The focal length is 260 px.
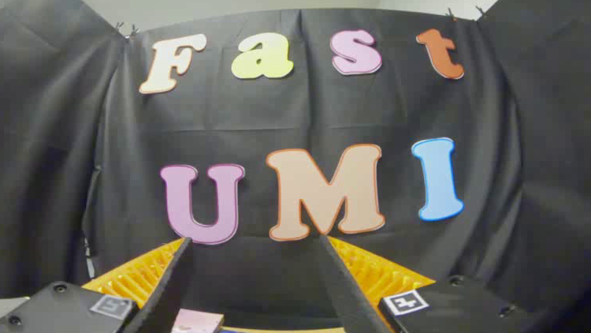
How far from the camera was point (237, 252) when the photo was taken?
80.6 cm

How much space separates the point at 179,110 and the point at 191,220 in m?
0.507

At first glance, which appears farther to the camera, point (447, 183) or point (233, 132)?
point (233, 132)

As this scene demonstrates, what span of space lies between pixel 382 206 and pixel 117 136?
1104 millimetres

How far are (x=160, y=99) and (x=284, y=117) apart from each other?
0.573 m

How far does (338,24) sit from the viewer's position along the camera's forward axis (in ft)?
3.369

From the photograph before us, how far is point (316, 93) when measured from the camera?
0.918m

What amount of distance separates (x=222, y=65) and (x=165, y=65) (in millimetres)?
322

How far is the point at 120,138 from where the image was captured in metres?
0.940

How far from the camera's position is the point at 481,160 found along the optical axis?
76.3 centimetres

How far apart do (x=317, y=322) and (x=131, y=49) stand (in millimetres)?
1742

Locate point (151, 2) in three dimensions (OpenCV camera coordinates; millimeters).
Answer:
(-1545, -2051, 1967)

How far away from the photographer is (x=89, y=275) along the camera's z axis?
2.422 feet

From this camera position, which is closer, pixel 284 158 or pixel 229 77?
pixel 284 158

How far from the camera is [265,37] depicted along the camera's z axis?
1039mm

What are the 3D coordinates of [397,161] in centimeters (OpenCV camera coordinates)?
(34.0, -1.3, 81.6)

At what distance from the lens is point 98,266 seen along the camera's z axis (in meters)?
0.759

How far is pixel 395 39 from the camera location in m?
0.950

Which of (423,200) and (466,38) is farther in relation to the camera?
(466,38)

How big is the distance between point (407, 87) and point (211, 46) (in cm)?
90.3

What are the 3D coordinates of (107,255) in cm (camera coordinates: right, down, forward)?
(-72.6, 43.9, 78.0)
